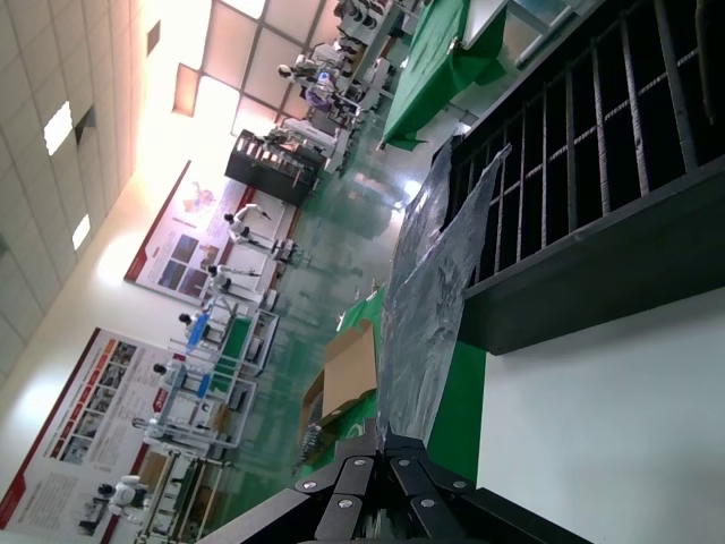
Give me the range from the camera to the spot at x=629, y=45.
About 1.6 feet.
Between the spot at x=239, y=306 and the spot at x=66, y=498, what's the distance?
About 11.8 feet.
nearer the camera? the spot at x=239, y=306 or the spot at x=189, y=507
The spot at x=189, y=507.
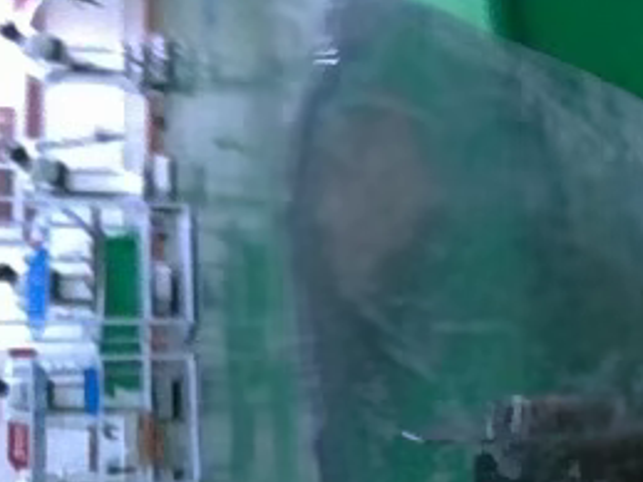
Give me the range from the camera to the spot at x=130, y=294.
About 22.0 feet.
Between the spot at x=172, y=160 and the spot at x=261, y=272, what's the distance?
About 9.4 feet.
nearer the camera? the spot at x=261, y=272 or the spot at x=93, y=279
The spot at x=261, y=272.
